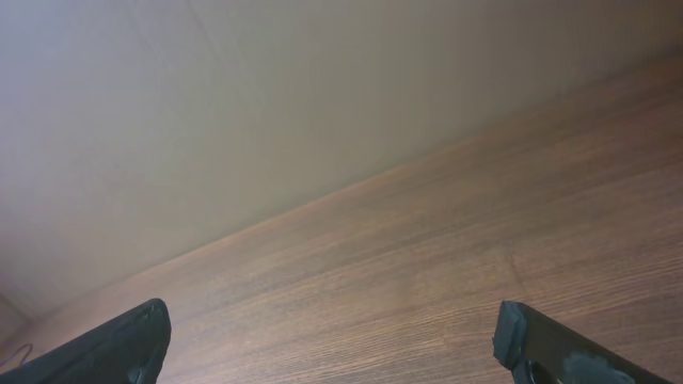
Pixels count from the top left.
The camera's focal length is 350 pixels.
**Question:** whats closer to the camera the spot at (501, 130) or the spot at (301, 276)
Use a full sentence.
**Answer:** Of the spot at (501, 130) and the spot at (301, 276), the shallower in depth is the spot at (301, 276).

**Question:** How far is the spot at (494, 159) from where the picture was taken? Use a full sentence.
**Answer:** The spot at (494, 159) is at a depth of 48.4 centimetres.

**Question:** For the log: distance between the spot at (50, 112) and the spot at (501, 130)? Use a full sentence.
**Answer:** The segment joining the spot at (50, 112) and the spot at (501, 130) has a length of 78.5 centimetres.

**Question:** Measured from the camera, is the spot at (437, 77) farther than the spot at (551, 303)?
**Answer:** Yes

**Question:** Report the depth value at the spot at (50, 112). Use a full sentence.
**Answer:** From where the picture was taken, the spot at (50, 112) is about 62.3 centimetres away.

